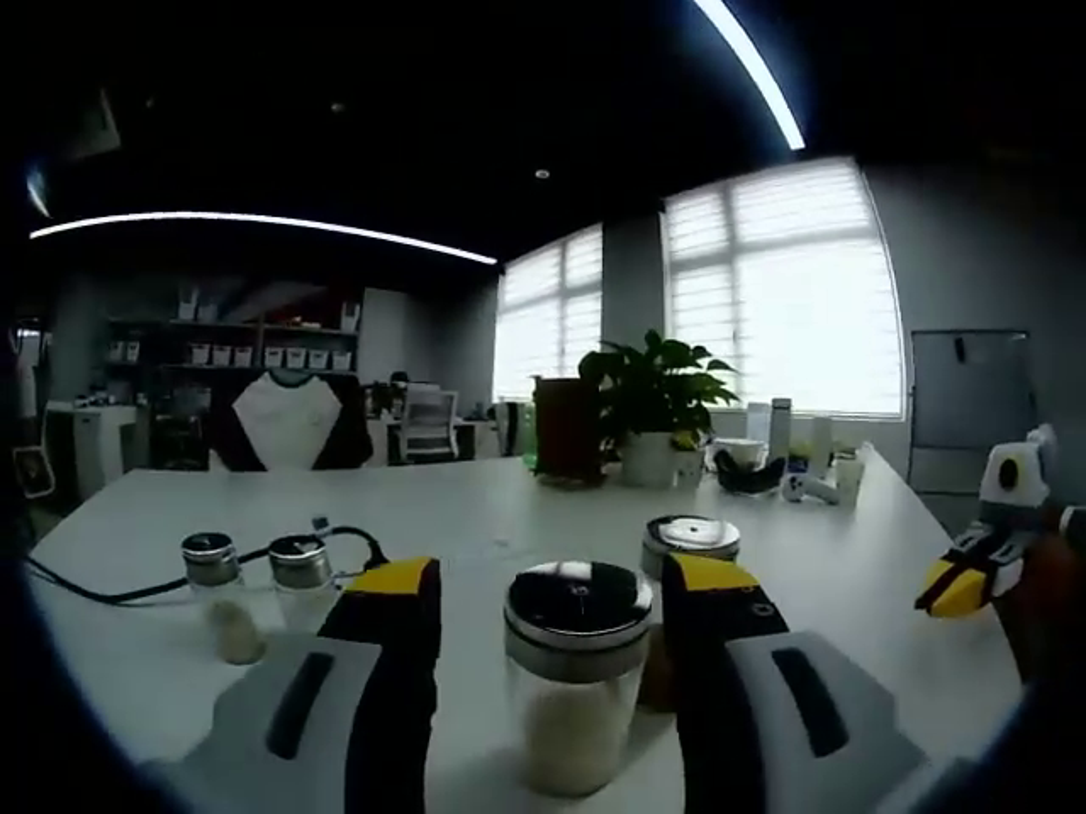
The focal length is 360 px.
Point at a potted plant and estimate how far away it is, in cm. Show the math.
Position in the image: (657, 389)
Opposite edges: (606, 447), (685, 345)
Size in the image = √((685 − 606)² + (447 − 345)²) = 129 px
Real size ≈ 30.6 cm
Distance = focal length × real size ÷ size in the image = 360 × 30.6 ÷ 129 = 85.4 cm
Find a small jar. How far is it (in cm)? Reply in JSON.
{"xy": [574, 614], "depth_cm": 10.1}
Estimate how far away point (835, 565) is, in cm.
30.3
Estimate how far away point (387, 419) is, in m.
2.69
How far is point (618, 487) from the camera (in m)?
0.79
